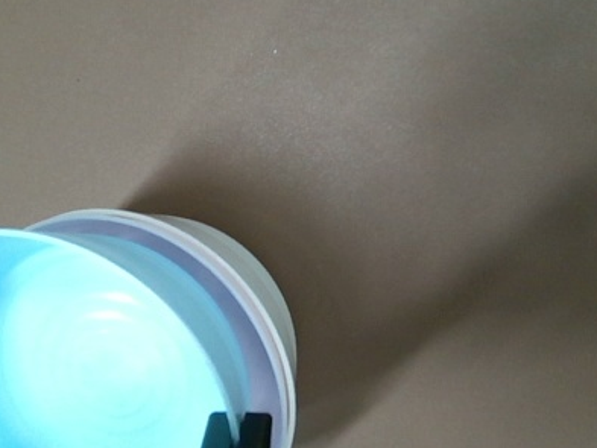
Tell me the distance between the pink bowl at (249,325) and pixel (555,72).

12.2 centimeters

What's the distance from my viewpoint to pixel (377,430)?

22.1 centimeters

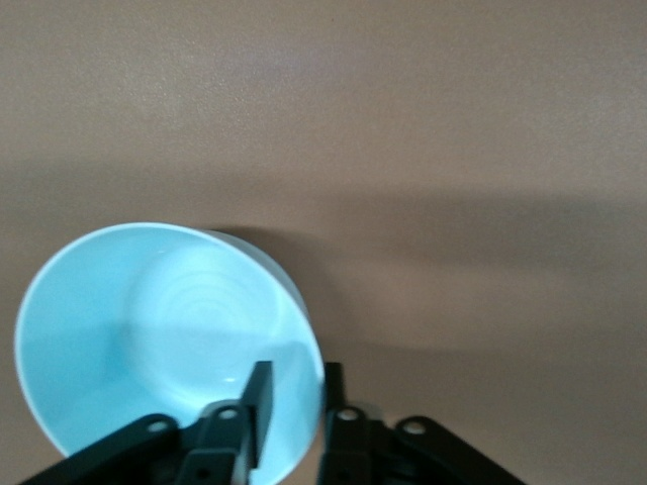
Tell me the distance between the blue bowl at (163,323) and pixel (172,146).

7.8 centimeters

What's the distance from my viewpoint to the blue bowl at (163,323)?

17.4 centimeters

